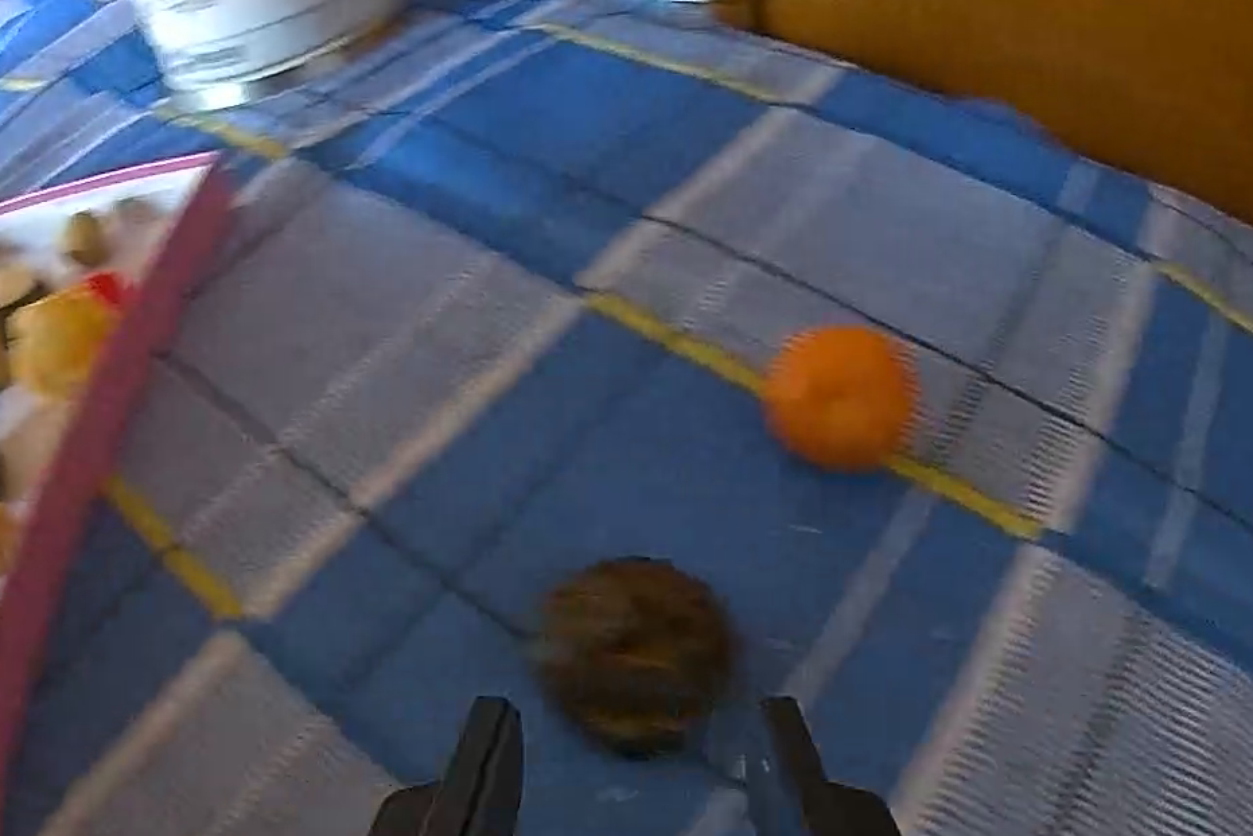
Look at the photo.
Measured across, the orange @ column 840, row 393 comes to 4.3 centimeters.
